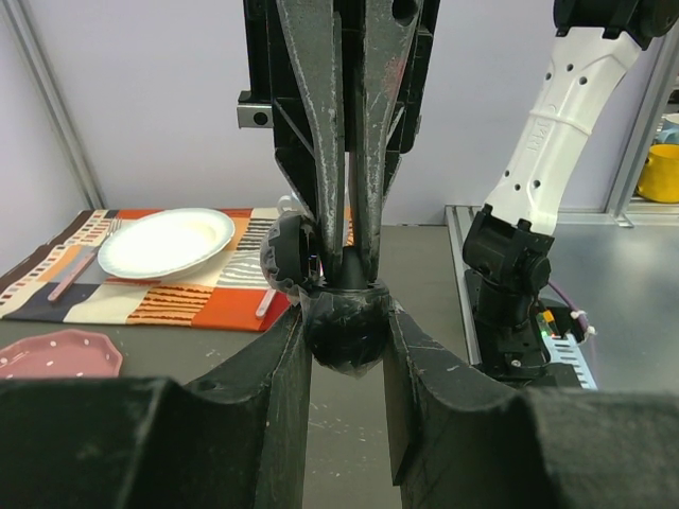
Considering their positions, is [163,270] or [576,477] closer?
[576,477]

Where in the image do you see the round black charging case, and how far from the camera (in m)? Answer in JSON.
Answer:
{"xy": [345, 339], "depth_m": 0.109}

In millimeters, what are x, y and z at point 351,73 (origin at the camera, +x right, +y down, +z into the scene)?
(2, -56, 127)

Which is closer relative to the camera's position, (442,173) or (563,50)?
(563,50)

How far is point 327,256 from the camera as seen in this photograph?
11.9cm

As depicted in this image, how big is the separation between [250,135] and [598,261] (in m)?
0.621

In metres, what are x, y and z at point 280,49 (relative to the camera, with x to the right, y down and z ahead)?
(-0.023, -0.072, 0.145)

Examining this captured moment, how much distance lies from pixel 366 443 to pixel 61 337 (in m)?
0.402

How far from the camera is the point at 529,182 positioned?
1.376 ft

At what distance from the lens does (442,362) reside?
89mm

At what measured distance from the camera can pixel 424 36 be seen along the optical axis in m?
0.148

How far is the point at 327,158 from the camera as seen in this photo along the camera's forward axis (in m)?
0.119

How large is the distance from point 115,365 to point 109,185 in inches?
20.23

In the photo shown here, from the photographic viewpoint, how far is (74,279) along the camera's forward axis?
0.645 metres

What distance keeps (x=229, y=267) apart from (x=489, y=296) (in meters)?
0.387

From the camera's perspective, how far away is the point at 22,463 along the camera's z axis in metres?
0.030

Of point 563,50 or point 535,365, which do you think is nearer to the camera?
point 563,50

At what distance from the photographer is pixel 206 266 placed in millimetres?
651
